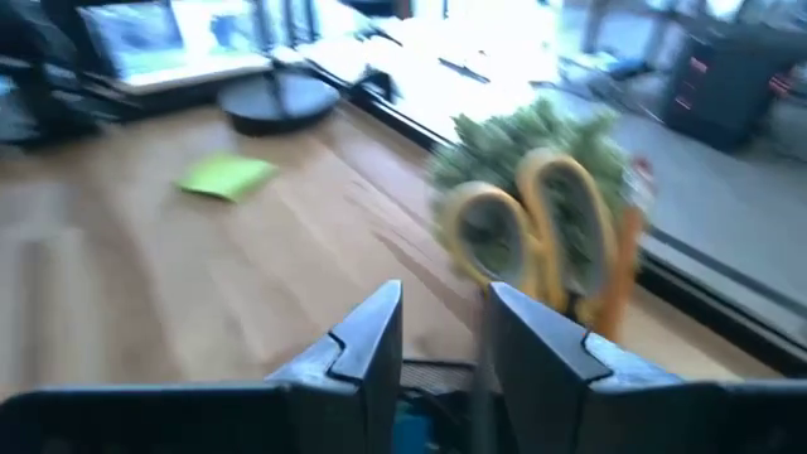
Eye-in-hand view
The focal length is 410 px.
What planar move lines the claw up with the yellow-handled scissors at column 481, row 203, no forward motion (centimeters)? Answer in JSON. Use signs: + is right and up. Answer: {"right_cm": 2.1, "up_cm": 0.0}
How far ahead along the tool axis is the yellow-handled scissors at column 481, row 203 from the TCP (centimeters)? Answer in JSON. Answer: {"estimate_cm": 8.5}
